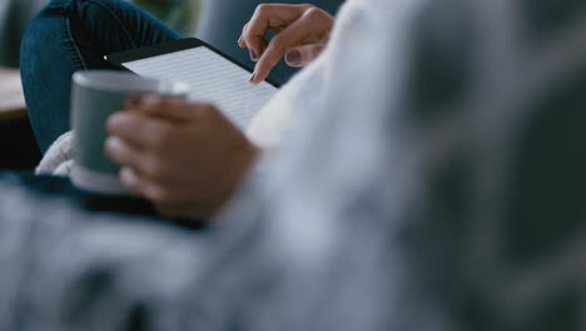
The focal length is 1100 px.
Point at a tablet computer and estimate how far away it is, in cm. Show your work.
Location: (200, 75)
Opposite edges: (109, 54), (268, 99)
Apparent size = sqrt((268 - 109)^2 + (99 - 54)^2) = 165 px
True size ≈ 19.0 cm
Distance = focal length * true size / apparent size = 1100 * 19.0 / 165 = 126.7 cm
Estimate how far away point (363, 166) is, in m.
0.788
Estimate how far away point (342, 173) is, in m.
0.793
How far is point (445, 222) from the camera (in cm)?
78.0
